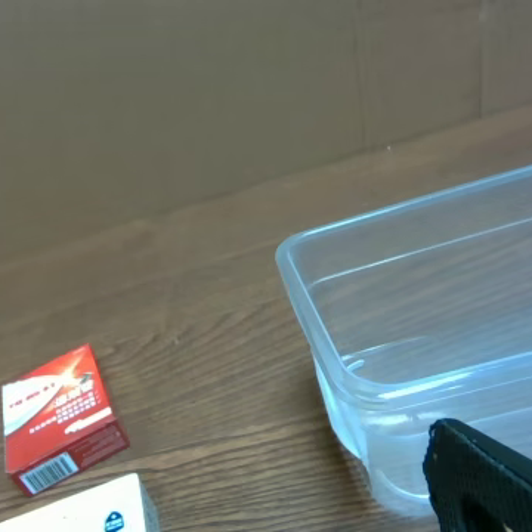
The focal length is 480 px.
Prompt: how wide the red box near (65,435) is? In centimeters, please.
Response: about 7.3 cm

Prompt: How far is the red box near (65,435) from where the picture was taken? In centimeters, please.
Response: about 29.8 cm

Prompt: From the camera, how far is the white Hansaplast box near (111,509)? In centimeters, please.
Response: about 23.9 cm

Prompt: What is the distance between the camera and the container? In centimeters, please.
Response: about 33.6 cm

